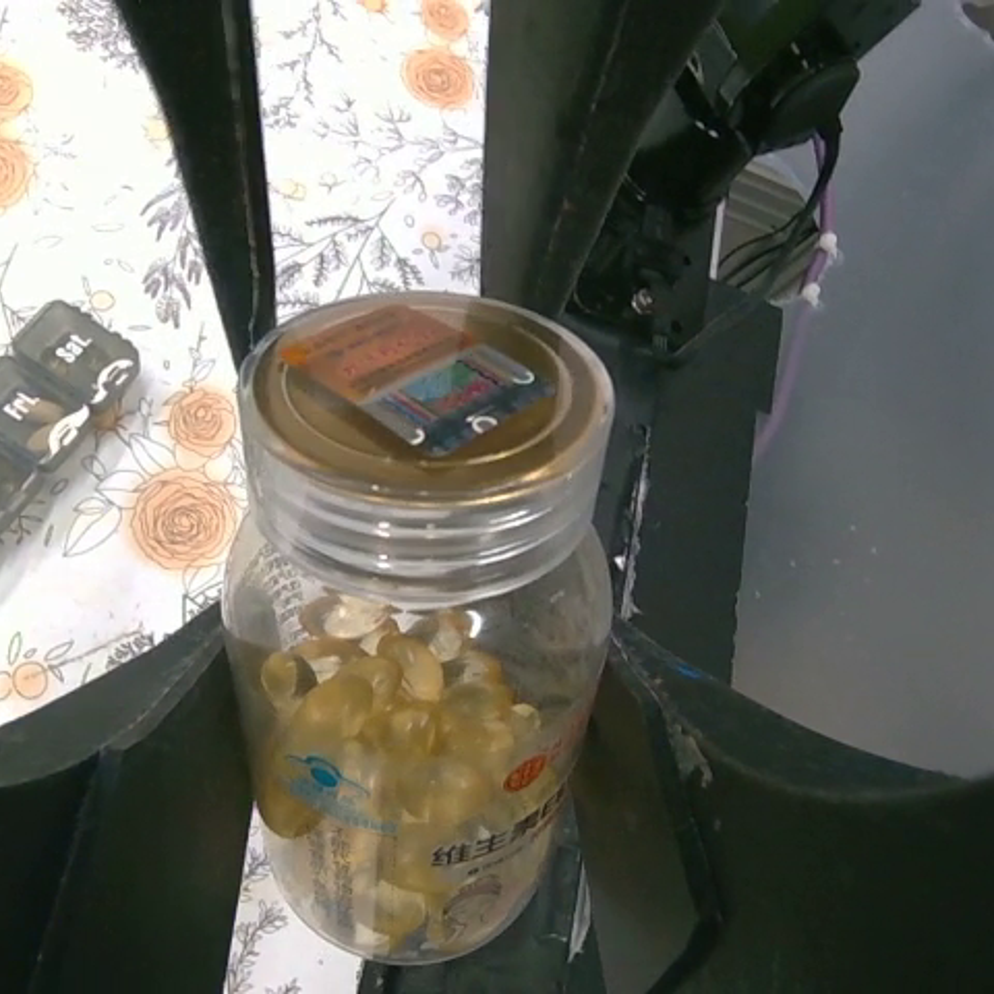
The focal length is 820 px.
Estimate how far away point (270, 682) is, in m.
0.095
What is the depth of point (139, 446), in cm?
31.5
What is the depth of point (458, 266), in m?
0.378
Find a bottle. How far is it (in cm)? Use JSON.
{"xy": [419, 611], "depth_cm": 8.4}
